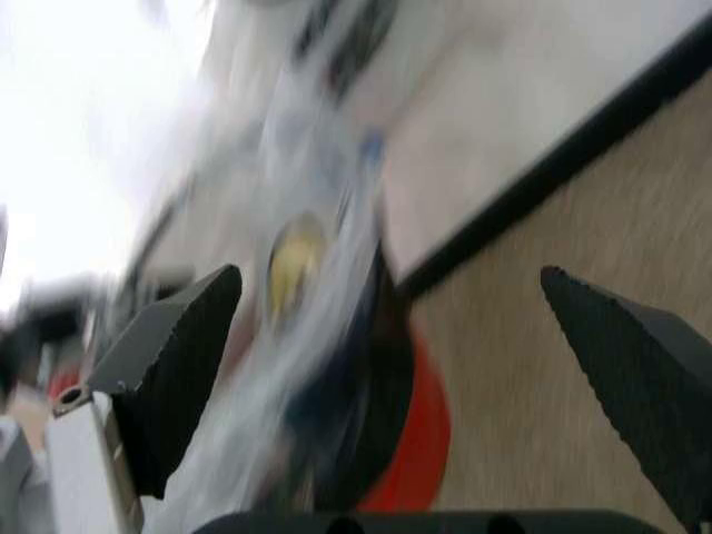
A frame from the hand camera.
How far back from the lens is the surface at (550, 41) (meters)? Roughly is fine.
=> Estimated at 0.39 meters.
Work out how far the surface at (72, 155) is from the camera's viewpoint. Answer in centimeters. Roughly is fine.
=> Depth: 52 centimeters.
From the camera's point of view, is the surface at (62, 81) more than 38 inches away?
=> No
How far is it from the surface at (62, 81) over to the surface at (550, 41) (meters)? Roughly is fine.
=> Around 0.59 meters, point to point.
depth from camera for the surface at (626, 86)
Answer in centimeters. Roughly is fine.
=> The depth is 40 centimeters.
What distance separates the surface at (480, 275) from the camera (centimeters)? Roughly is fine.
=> Roughly 54 centimeters.
